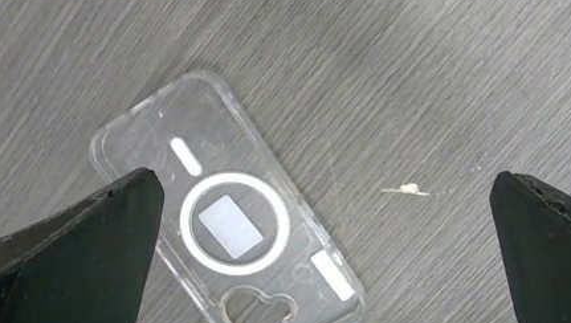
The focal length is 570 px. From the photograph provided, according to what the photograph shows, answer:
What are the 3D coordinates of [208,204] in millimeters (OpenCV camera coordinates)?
(-38, 21, 297)

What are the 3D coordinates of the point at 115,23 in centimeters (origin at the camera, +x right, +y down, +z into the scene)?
(-7.9, -6.6, 27.6)

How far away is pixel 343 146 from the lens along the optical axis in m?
0.279

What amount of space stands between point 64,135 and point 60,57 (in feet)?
0.128

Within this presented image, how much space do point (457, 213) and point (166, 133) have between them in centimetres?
15.0

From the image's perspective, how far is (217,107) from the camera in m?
0.281

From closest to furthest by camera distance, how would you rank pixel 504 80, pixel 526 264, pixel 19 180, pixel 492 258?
pixel 526 264
pixel 504 80
pixel 492 258
pixel 19 180

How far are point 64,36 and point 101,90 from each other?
31 mm

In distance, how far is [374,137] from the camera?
27.6 centimetres

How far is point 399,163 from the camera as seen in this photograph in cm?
27.8

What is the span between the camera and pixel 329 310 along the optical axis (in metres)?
0.306

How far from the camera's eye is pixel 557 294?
10.6cm

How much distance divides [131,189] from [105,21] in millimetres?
170

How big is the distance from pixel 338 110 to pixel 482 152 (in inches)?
2.88

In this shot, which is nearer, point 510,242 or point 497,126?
point 510,242

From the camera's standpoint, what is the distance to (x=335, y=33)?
0.263 meters

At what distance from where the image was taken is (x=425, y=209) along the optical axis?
0.930ft

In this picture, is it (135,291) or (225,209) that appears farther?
(225,209)

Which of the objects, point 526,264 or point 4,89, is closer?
point 526,264

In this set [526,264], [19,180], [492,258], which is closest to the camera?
[526,264]

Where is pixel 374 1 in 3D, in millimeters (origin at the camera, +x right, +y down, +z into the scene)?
(41, -73, 256)

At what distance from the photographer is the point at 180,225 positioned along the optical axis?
0.302m

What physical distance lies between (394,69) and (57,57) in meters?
0.162
